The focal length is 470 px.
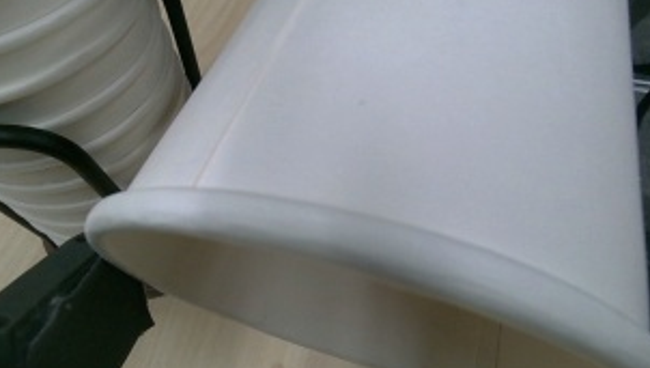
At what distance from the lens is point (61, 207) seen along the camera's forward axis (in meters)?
0.16

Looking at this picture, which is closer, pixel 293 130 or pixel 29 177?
pixel 293 130

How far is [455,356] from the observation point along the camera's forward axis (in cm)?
9.9

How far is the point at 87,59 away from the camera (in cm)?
12.7

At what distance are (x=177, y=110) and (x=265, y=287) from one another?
0.315 feet

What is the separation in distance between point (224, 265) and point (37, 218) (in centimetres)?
11.5

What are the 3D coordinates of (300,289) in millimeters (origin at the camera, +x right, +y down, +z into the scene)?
(-6, 26, 112)

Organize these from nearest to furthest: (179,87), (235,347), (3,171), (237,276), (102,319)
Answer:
(102,319)
(237,276)
(3,171)
(179,87)
(235,347)

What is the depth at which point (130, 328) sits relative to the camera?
83 mm

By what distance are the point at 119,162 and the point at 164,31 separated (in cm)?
4.9

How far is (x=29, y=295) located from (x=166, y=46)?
122 millimetres

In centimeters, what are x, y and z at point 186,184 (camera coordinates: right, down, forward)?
(-1.5, 0.0, 5.0)

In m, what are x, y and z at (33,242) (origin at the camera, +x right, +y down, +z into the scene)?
(-0.158, 0.031, 0.245)

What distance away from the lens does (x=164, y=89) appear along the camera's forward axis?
16.3 centimetres

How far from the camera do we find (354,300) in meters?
0.11

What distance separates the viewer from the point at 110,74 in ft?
0.45

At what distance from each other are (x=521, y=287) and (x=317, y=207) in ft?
0.07

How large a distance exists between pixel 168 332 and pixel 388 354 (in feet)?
0.49

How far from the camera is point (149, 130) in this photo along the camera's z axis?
0.16m

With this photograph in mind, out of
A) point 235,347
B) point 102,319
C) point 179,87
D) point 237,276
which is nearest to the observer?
point 102,319

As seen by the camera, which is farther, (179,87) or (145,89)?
(179,87)

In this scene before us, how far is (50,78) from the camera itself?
0.400 feet
